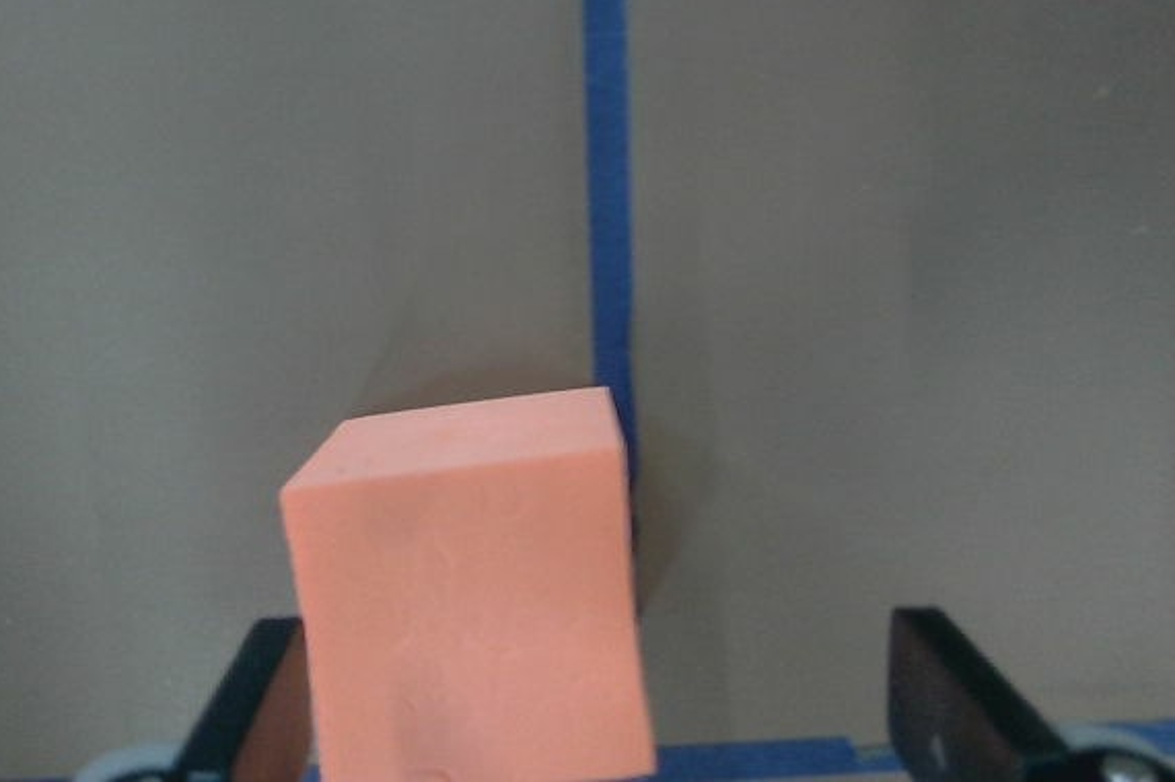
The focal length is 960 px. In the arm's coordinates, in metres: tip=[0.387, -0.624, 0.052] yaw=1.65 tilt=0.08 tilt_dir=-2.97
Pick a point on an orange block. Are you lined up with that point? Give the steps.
Orange block: at (459, 534)
Spot straight below the gripper: (591, 627)
Gap right in the picture ≈ -0.023 m
Gap up in the picture ≈ 0.017 m
Picture right, in the arm's axes = (cos(yaw), sin(yaw)) = (cos(1.65), sin(1.65)) = (-0.079, 0.997)
Picture up, in the arm's axes = (-sin(yaw), cos(yaw)) = (-0.997, -0.079)
Move = gap right * picture right + gap up * picture up = -0.023 * (-0.079, 0.997) + 0.017 * (-0.997, -0.079) = (-0.015, -0.024) m
Target = tip + move = (0.387, -0.624) + (-0.015, -0.024) = (0.372, -0.648) m
Distance to move = sqrt((-0.015)^2 + (-0.024)^2) = 0.028 m
Lined up (within 0.02 m)? 0.028 >= 0.02, so no
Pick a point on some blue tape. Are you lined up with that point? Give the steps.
Blue tape: at (614, 124)
Spot straight below the gripper: (591, 627)
Gap right in the picture ≈ 0.009 m
Gap up in the picture ≈ 0.094 m
Picture right, in the arm's axes = (cos(yaw), sin(yaw)) = (cos(1.65), sin(1.65)) = (-0.079, 0.997)
Picture up, in the arm's axes = (-sin(yaw), cos(yaw)) = (-0.997, -0.079)
Move = gap right * picture right + gap up * picture up = 0.009 * (-0.079, 0.997) + 0.094 * (-0.997, -0.079) = (-0.094, 0.002) m
Target = tip + move = (0.387, -0.624) + (-0.094, 0.002) = (0.293, -0.622) m
Distance to move = sqrt((-0.094)^2 + 0.002^2) = 0.094 m
Lined up (within 0.02 m)? 0.094 >= 0.02, so no
